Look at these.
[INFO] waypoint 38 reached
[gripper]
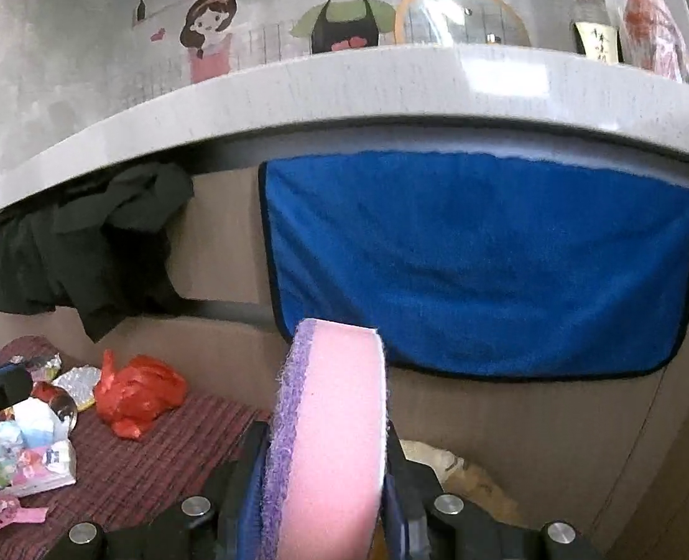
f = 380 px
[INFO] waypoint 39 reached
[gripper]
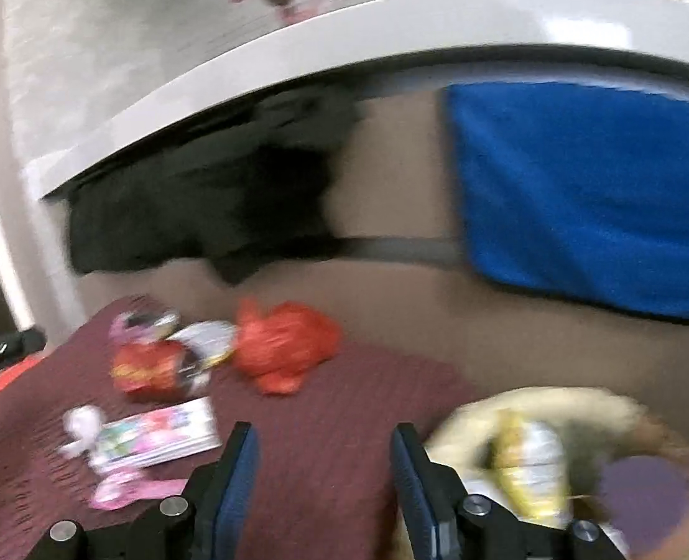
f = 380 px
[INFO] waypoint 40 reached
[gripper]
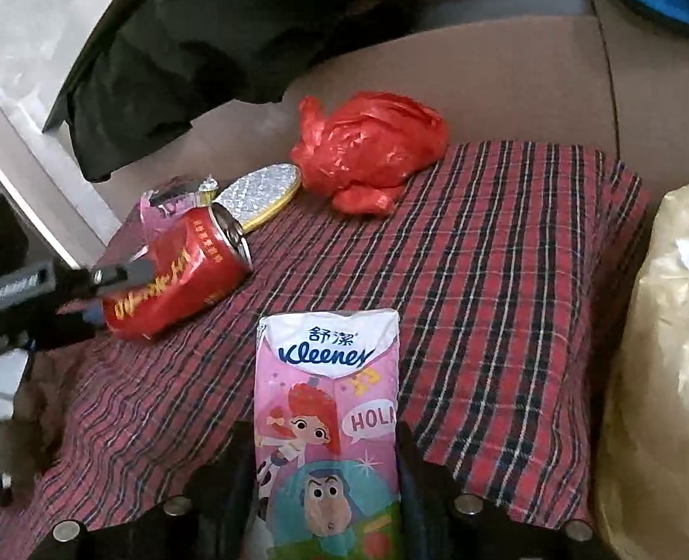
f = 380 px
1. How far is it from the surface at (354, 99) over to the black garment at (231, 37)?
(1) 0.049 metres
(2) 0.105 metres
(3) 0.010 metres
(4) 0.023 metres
2
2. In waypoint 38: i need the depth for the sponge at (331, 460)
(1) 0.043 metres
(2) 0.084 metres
2
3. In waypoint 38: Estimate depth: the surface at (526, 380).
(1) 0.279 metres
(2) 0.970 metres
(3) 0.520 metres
1
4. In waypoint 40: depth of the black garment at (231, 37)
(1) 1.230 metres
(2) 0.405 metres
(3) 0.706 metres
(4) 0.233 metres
4
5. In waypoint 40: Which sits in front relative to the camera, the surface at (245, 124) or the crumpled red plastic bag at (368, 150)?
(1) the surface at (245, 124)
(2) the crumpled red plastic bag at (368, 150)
2
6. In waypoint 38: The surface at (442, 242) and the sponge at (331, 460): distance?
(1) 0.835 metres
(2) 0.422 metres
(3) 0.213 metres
3
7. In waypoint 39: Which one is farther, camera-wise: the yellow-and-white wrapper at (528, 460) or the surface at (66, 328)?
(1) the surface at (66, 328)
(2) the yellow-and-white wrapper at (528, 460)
1
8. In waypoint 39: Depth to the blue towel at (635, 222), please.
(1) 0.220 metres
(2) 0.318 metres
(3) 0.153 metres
1
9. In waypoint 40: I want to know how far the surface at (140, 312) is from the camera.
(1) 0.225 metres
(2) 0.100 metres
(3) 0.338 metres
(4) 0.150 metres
1
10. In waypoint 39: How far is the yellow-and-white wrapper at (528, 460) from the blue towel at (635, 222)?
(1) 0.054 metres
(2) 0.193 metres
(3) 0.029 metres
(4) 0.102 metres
2
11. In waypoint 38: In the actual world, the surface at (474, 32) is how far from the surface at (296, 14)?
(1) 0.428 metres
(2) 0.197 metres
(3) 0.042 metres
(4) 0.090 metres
1
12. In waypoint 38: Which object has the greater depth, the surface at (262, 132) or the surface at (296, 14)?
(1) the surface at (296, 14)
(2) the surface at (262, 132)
1
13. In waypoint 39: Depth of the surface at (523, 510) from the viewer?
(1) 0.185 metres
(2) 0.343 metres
1
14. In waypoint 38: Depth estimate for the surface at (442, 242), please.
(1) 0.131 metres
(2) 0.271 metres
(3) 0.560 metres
2
